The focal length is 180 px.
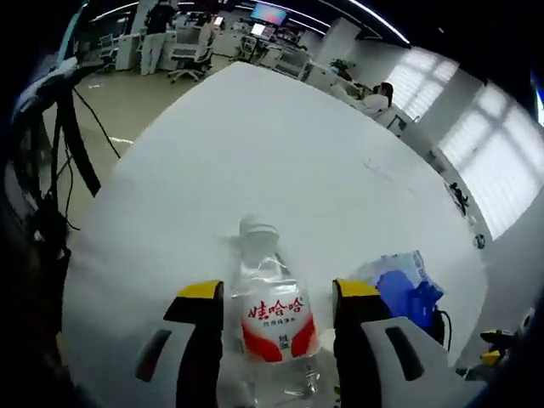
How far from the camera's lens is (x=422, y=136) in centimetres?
138.8

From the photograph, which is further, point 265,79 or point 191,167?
point 265,79

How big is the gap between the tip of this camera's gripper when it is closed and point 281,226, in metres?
0.099

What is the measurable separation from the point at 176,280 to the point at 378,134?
0.894 meters

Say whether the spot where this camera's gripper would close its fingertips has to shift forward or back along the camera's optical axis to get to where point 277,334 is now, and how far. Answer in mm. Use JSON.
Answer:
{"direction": "back", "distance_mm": 44}

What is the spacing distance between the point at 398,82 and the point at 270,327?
15.587 ft

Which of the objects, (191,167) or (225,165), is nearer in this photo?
(191,167)

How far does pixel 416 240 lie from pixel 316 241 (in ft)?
0.973

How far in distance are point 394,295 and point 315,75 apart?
311.2cm

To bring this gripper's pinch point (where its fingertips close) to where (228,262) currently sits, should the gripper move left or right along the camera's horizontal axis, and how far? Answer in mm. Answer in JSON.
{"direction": "left", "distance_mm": 48}

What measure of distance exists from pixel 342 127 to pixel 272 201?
1.480ft

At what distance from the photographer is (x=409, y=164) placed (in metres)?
0.673

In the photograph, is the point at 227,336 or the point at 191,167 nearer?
the point at 227,336

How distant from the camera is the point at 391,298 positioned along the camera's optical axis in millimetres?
190

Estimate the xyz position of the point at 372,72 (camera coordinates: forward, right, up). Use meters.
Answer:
(3.505, 2.628, 3.615)

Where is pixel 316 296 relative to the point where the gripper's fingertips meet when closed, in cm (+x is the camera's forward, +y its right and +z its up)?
(5.6, 4.6, -5.5)

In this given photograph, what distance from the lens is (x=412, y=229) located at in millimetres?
342

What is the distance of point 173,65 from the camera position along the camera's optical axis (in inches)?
72.62

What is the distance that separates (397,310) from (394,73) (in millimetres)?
4968

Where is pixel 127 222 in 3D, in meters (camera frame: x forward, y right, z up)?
(0.147, -0.168, -0.022)

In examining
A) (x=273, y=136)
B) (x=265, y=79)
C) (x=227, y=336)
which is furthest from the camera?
(x=265, y=79)

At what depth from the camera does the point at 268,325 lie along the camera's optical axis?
0.271 feet

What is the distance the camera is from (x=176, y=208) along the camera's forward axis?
0.182 metres

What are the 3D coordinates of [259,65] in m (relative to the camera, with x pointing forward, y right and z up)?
(2.542, -0.333, 2.461)

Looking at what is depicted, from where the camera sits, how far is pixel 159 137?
0.758 feet

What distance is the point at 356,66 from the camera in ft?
13.753

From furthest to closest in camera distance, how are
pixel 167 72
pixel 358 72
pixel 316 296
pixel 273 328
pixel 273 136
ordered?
pixel 358 72, pixel 167 72, pixel 273 136, pixel 316 296, pixel 273 328
